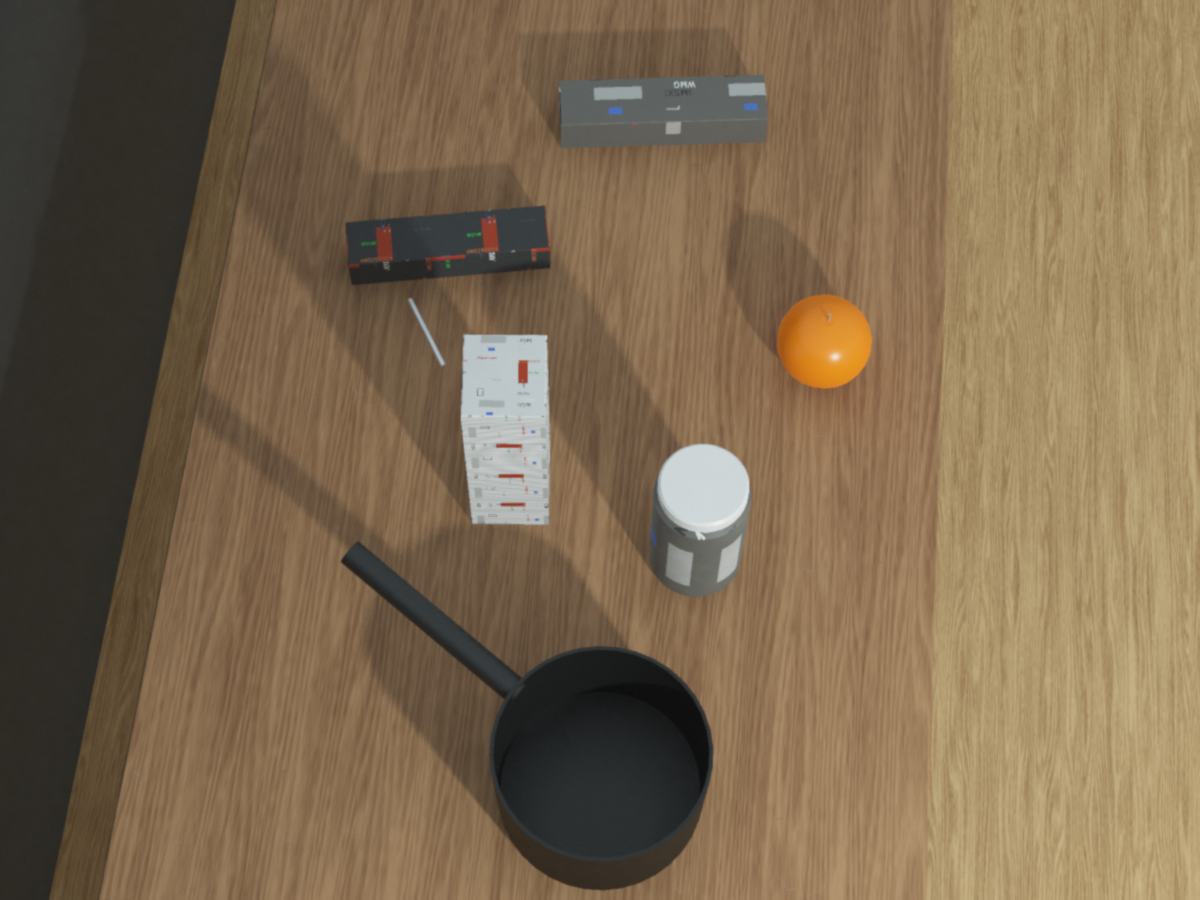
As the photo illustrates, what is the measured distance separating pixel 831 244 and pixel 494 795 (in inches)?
23.16

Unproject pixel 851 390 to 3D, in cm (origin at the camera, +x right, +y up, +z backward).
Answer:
(21.9, 5.2, -188.9)

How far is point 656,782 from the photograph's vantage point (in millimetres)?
1731

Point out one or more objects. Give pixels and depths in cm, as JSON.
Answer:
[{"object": "pot", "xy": [580, 748], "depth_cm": 174.3}, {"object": "box", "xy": [662, 111], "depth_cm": 196.8}]

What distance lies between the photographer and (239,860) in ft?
5.593

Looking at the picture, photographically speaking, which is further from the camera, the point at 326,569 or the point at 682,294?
the point at 682,294

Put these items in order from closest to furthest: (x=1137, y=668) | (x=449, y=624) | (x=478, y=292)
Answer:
(x=449, y=624) < (x=478, y=292) < (x=1137, y=668)

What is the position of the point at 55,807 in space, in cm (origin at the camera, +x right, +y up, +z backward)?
(-59.4, -39.0, -237.2)

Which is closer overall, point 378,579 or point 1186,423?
point 378,579

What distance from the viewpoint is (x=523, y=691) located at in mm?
1687

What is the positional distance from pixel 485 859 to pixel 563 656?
0.175 metres

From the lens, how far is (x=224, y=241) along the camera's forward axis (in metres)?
2.746

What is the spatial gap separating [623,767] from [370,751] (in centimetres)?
20.3

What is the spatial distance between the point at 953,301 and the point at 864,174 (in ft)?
2.498

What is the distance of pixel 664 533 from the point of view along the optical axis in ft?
5.624

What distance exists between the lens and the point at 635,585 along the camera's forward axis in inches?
71.20

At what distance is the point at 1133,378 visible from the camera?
2.672 m

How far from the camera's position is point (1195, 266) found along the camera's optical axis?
2742mm
